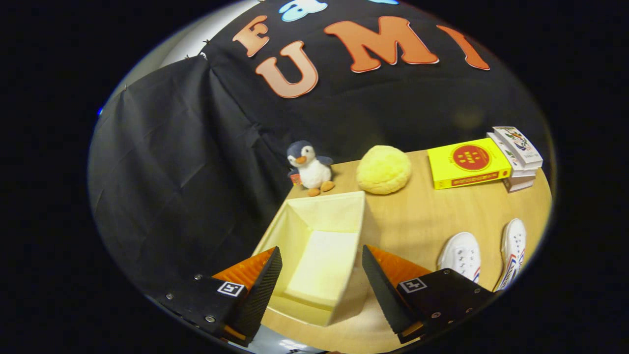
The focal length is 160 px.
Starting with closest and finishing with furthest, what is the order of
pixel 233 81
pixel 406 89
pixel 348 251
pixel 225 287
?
pixel 225 287
pixel 348 251
pixel 406 89
pixel 233 81

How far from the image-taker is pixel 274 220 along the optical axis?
1.127 feet

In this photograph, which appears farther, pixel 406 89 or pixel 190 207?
pixel 190 207

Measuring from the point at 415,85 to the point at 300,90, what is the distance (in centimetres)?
51.1

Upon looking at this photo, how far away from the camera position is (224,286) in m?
0.062

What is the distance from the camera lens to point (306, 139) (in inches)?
34.29

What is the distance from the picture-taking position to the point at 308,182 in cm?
60.4

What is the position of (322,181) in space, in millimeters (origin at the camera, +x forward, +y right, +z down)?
(603, 10, -10)

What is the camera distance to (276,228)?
34.1 cm

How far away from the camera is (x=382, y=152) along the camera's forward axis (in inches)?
17.47

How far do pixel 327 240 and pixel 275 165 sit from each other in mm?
712

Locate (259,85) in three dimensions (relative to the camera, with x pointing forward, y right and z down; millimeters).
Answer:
(673, -325, -608)

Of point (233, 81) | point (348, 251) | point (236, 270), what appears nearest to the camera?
point (236, 270)

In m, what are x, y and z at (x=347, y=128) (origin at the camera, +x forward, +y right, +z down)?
(0.714, 0.129, -0.297)

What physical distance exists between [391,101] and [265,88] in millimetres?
635

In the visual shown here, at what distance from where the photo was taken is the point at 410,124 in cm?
56.0

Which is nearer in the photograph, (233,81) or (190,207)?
(190,207)

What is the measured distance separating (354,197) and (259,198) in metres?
0.783

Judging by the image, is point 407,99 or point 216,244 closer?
point 407,99

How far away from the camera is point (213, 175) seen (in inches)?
29.26

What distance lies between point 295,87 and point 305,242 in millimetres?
743

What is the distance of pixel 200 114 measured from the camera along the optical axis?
674mm

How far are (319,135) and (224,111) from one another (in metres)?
0.615
